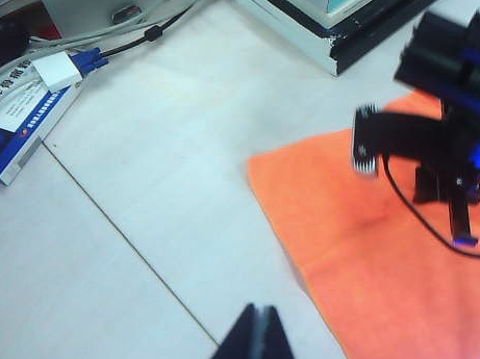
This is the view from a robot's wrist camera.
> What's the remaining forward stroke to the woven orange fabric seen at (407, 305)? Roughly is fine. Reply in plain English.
10 inches or so.
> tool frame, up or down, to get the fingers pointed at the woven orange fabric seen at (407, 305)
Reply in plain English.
Move down.
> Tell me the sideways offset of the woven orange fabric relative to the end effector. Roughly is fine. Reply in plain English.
Just about 4 inches right.
